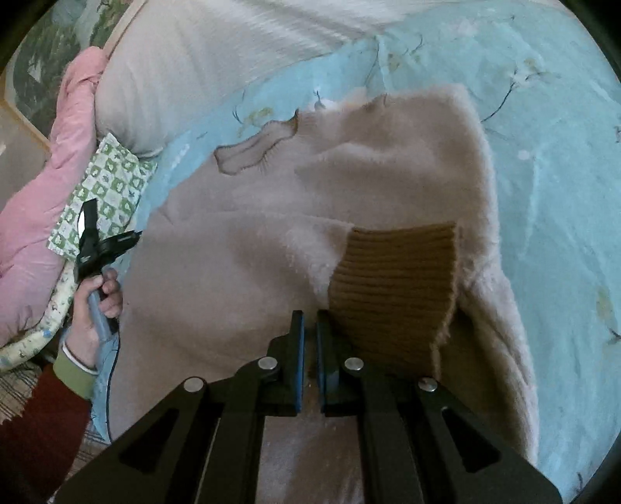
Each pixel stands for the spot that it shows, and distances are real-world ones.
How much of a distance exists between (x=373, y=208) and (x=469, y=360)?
95 mm

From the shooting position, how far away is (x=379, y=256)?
10.0 centimetres

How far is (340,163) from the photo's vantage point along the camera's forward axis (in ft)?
0.54

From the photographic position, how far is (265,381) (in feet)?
0.23

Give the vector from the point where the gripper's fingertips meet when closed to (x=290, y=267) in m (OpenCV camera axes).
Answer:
(-0.010, -0.030, 0.004)

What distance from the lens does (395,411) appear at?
0.05m

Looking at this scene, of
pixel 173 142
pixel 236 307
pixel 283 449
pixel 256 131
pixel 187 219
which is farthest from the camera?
pixel 173 142

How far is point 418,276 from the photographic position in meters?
0.08

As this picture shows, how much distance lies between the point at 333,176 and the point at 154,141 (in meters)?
0.60

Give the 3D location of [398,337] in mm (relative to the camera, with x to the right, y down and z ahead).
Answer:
(33, 30, 79)

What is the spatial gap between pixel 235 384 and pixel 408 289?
69mm

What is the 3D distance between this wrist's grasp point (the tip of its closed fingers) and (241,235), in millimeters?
83

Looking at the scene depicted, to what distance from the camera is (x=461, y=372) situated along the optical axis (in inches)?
2.71

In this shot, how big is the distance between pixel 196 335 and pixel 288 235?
99 millimetres

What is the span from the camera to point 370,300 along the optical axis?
0.307 ft

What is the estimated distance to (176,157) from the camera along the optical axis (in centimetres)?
43.2

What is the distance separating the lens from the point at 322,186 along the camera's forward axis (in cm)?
16.8

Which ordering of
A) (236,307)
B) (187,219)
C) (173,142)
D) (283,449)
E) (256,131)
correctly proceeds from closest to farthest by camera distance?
1. (283,449)
2. (236,307)
3. (187,219)
4. (256,131)
5. (173,142)

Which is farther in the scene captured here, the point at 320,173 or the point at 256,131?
the point at 256,131

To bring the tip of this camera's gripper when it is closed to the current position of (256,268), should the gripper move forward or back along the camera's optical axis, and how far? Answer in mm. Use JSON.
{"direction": "forward", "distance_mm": 25}

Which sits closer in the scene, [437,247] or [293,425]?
[437,247]

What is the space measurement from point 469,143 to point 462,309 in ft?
0.30

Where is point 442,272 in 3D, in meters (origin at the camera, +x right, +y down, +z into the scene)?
(0.048, 0.006, 0.074)

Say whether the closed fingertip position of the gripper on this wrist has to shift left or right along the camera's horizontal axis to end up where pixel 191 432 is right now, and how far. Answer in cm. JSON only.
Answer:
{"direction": "left", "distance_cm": 3.2}

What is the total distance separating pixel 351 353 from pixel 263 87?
0.42 metres

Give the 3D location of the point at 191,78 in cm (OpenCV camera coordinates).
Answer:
(-24.3, -37.5, 35.5)

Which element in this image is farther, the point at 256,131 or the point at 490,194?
the point at 256,131
